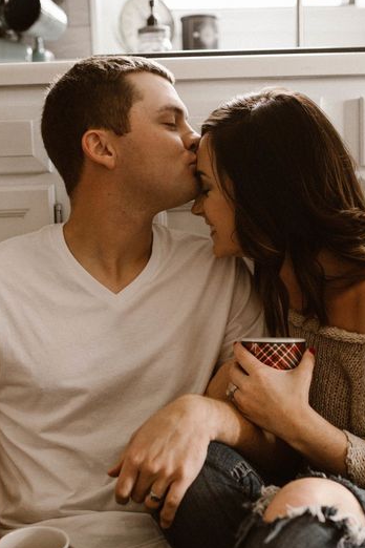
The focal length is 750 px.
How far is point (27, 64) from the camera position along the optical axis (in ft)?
4.51

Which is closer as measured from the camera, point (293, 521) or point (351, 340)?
point (293, 521)

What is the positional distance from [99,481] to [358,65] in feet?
2.81

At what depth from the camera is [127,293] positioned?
1.17 meters

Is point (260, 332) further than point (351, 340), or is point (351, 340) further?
point (260, 332)

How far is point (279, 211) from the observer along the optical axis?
112cm

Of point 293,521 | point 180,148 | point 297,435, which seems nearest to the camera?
point 293,521

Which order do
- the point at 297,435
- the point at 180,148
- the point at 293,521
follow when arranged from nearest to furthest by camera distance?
the point at 293,521
the point at 297,435
the point at 180,148

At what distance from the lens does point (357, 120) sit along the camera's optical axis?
138cm

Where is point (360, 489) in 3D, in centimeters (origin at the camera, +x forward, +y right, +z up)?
(92, 22, -27)

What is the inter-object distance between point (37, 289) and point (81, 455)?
263mm

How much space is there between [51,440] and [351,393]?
0.45 meters

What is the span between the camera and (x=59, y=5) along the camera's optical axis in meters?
1.96

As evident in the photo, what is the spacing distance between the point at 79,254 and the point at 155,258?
4.9 inches

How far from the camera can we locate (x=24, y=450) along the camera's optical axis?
1121 mm

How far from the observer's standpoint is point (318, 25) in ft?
6.84

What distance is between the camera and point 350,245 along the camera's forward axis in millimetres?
1095

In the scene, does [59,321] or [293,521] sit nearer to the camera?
[293,521]

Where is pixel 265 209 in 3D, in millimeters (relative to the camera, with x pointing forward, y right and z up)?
(1120, 124, 95)

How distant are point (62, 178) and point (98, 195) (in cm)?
17

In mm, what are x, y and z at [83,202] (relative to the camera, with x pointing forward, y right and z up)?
(1227, -161, 116)

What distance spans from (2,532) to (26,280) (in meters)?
0.39

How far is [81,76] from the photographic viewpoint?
123 centimetres
